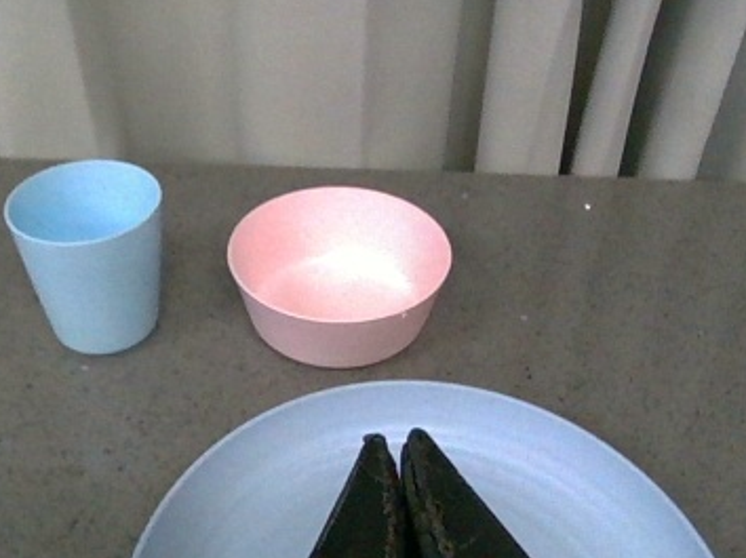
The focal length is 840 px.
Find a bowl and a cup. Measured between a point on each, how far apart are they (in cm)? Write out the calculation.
Bowl: pixel (338, 268), depth ~ 50.4 cm
Cup: pixel (85, 220), depth ~ 46.0 cm
Gap in the image plane ~ 14.2 cm
Depth gap = 50.4 - 46.0 = 4.4 cm
Straight-line distance = sqrt(gap in the image plane**2 + depth gap**2) = sqrt(14.2**2 + 4.4**2) = 14.9 cm
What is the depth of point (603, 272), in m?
0.518
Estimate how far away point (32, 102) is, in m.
0.585
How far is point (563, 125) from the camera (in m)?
0.581
